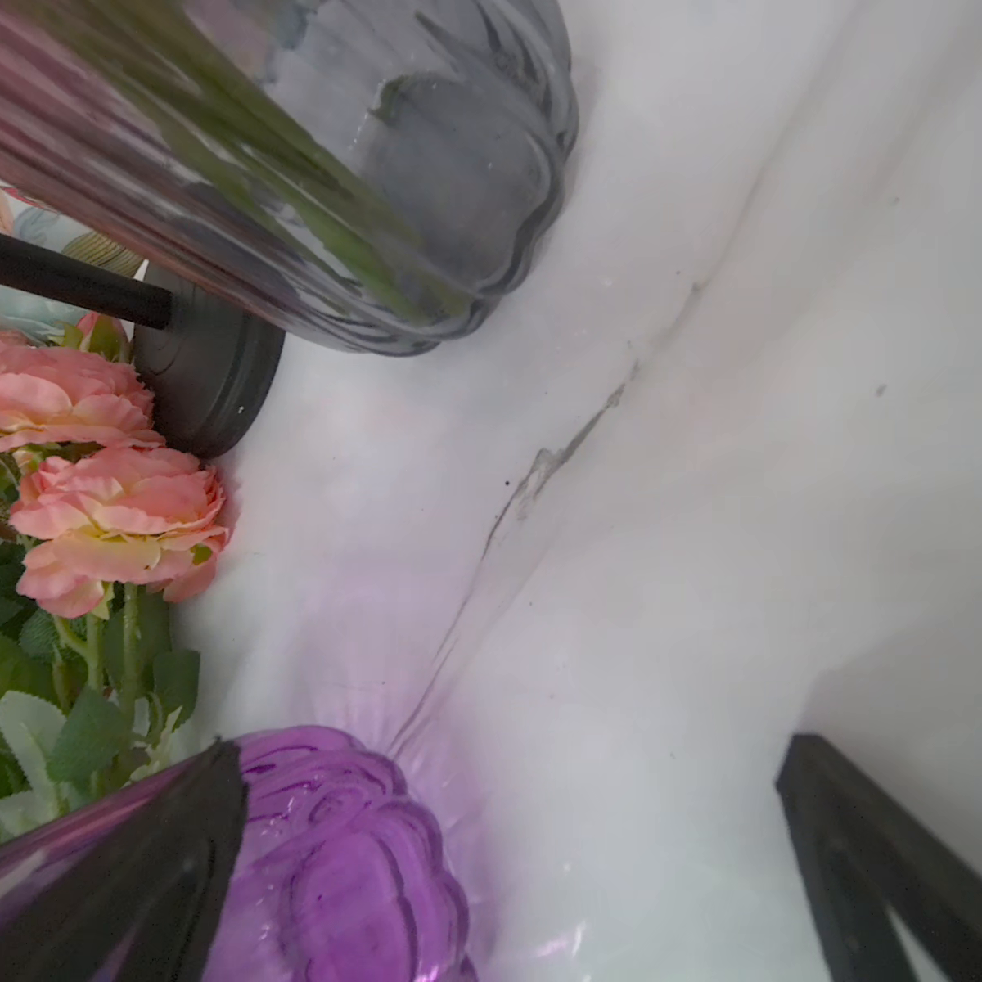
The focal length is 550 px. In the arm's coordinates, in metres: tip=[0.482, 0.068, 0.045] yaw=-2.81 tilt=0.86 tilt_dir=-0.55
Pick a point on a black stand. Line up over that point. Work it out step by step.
Black stand: at (209, 349)
Going straight down, the gripper lands at: (599, 740)
Gap right in the image ≈ -0.155 m
Gap up in the image ≈ 0.112 m
Image right, in the arm's axes = (cos(yaw), sin(yaw)) = (cos(-2.81), sin(-2.81)) = (-0.946, -0.326)
Image up, in the arm's axes = (-sin(yaw), cos(yaw)) = (0.326, -0.946)
Move = gap right × image right + gap up × image up = -0.155 × (-0.946, -0.326) + 0.112 × (0.326, -0.946) = (0.183, -0.055) m
New position = tip + move = (0.482, 0.068) + (0.183, -0.055) = (0.665, 0.013) m
Distance to move = √(0.183² + (-0.055)²) = 0.191 m
Lined up before the move (within 0.02 m)? 0.191 ≥ 0.02, so no
